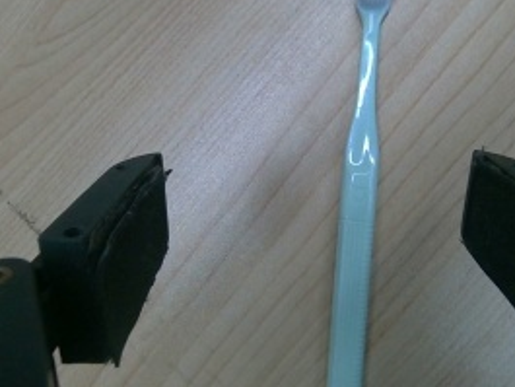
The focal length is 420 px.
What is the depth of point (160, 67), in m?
0.167
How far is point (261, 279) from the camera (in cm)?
16.3
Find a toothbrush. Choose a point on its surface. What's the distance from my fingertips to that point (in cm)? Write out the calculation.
Where the fingertips would meet: at (308, 181), depth ≈ 11.4 cm
Toothbrush: at (362, 183), depth ≈ 15.3 cm
Ahead = object depth − fingertip depth = 15.3 − 11.4 = 3.9 cm
Right of the fingertips ≈ 2.3 cm
Down from the fingertips ≈ 0.3 cm
Straight-line distance = √(ahead² + right² + down²) = √(3.9² + 2.3² + 0.3²) = 4.5 cm
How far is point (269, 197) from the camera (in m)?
0.162
